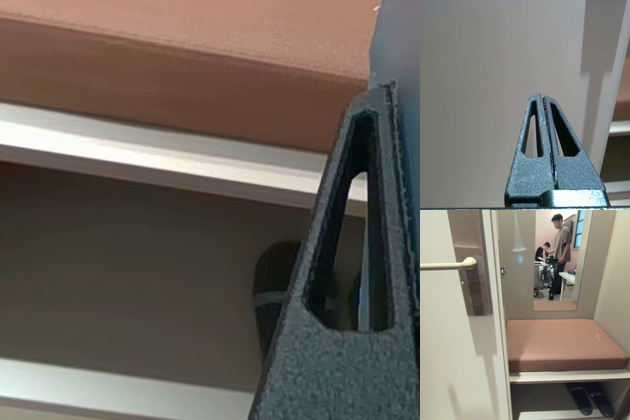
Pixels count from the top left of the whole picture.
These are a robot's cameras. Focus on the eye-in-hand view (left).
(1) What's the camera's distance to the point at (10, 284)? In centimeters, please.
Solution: 96.5 cm.
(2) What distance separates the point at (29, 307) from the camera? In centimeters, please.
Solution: 93.8 cm.
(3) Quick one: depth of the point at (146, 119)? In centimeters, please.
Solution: 64.6 cm.
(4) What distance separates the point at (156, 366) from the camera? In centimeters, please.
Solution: 88.8 cm.
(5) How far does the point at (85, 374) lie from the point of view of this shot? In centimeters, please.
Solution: 87.9 cm.
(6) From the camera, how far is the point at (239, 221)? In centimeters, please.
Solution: 105.9 cm.
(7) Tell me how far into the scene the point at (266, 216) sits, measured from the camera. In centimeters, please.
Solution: 106.6 cm.
